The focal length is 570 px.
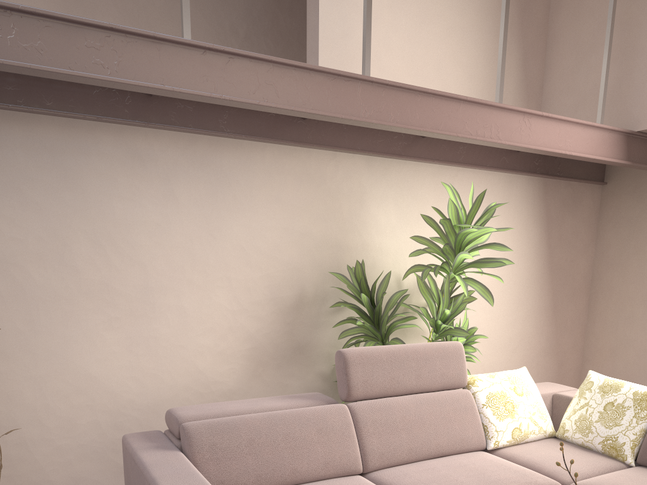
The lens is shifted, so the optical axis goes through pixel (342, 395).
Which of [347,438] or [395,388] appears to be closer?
[347,438]

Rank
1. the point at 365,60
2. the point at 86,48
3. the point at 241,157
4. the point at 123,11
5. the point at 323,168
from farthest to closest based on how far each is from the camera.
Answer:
the point at 123,11 > the point at 323,168 > the point at 241,157 > the point at 365,60 > the point at 86,48

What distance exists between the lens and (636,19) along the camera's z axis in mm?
3682

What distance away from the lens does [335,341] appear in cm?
379

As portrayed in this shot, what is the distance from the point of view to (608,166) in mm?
4683

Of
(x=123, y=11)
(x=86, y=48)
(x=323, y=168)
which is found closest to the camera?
(x=86, y=48)

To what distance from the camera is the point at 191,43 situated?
233 cm

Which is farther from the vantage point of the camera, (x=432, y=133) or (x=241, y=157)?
(x=241, y=157)

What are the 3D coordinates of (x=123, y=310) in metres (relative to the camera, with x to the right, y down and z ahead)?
(-1.19, -0.46, 3.10)

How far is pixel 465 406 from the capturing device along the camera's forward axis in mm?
3087

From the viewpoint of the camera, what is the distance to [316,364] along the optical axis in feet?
12.3

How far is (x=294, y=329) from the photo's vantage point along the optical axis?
363 cm

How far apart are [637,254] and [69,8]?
184 inches

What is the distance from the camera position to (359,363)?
2826mm

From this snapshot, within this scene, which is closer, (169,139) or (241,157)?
(169,139)

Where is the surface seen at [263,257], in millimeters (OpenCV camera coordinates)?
(-477, -823, 3427)

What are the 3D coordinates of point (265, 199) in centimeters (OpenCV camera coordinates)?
(-45, -115, 336)

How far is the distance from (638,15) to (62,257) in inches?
150

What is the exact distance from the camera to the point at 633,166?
152 inches

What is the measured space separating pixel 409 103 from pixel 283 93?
0.70 meters

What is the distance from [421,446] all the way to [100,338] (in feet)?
5.89

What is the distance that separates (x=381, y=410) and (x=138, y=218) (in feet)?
5.40

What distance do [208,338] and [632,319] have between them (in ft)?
11.1
